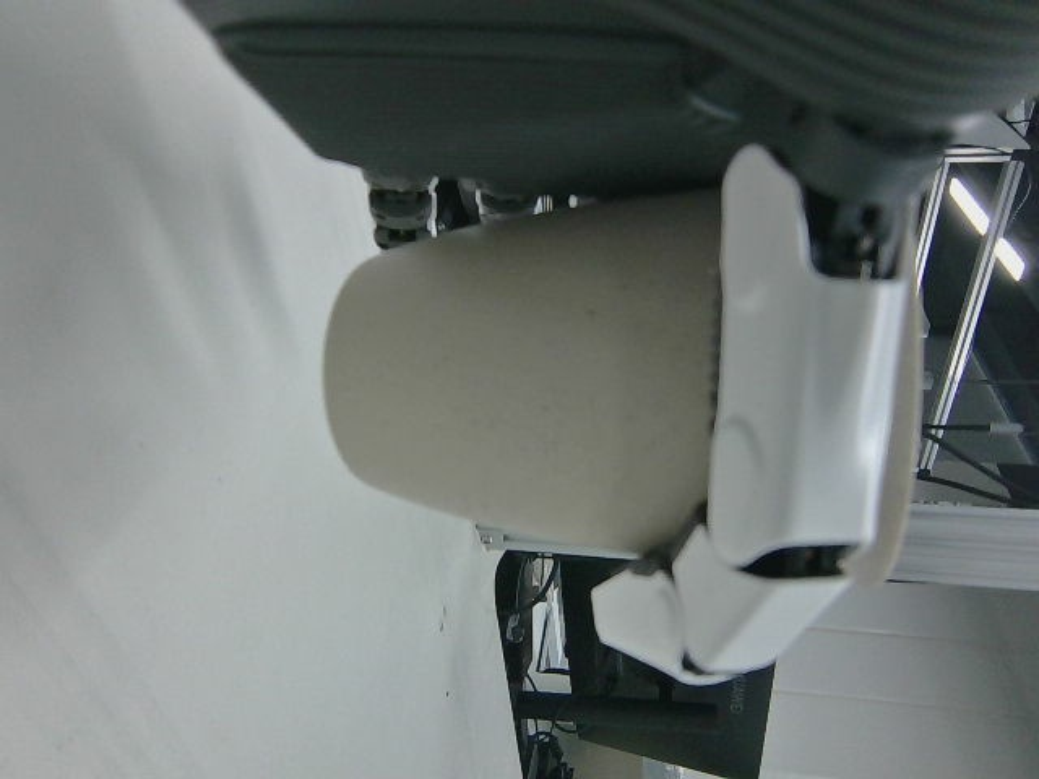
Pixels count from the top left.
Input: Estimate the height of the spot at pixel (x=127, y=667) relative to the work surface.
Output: About 0.0 cm.
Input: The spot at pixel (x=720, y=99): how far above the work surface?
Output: About 18.4 cm.
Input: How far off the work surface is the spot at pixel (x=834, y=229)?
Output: About 19.5 cm.
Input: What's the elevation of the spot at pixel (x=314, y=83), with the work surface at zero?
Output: About 14.1 cm.
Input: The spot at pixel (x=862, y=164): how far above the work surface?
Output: About 19.6 cm.
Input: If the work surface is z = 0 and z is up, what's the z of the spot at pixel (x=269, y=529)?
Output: About 0.0 cm.
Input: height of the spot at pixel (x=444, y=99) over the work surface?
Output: About 15.5 cm.
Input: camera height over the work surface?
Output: About 17.9 cm.
